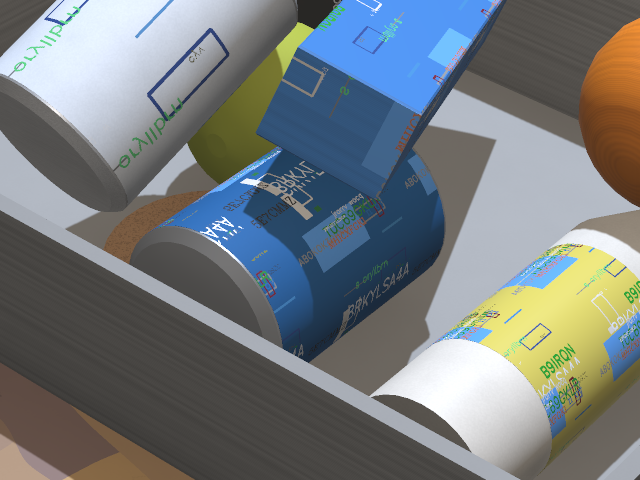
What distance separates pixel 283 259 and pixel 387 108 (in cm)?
6.7

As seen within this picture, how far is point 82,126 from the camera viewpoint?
0.784m

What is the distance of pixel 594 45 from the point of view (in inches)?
37.46

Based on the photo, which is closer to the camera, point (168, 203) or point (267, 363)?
point (267, 363)

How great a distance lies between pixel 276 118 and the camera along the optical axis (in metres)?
0.763

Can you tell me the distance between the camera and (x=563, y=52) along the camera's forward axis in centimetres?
96.5

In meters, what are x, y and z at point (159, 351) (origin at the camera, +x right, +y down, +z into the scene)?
(-0.057, 0.039, 0.757)

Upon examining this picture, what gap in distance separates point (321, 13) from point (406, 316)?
0.158 metres

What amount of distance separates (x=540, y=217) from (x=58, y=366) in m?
0.231

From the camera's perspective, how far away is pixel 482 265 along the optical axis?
886 mm

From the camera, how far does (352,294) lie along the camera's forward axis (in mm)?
792

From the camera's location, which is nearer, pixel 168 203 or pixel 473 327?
pixel 473 327

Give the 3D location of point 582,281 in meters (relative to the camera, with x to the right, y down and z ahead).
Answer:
(0.096, 0.015, 0.783)

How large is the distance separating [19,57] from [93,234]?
115 millimetres

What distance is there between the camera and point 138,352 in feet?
2.511

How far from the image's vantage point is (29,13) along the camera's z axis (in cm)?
97.5

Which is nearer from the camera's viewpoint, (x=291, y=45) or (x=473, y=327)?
(x=473, y=327)
